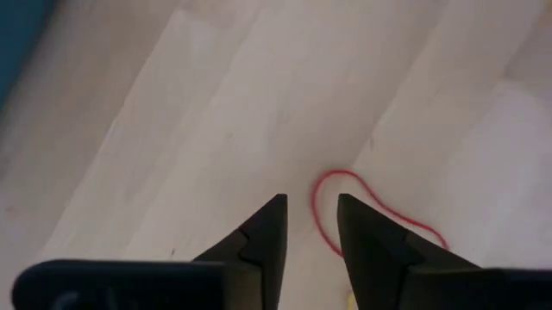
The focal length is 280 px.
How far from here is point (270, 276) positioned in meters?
0.069

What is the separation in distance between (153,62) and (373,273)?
16.9 cm

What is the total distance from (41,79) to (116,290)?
8.02 inches

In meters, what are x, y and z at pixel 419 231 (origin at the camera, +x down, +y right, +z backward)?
(0.044, 0.084, -0.166)

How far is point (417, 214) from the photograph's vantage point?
166 mm

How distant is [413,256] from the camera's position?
61mm

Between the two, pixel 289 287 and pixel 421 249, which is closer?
pixel 421 249

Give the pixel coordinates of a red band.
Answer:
(376, 197)

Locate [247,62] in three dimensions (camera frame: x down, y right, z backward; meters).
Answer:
(-0.058, -0.019, -0.170)

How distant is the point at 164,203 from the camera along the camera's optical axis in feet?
0.571

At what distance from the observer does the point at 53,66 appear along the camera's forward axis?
0.177m

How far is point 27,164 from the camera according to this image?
0.585 ft

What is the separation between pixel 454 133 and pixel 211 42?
0.156 meters

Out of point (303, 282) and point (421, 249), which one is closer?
point (421, 249)

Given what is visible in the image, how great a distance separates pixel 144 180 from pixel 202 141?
44 mm

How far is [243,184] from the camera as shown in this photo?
0.171m

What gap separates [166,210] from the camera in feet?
0.571

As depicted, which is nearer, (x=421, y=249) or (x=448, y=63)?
(x=421, y=249)
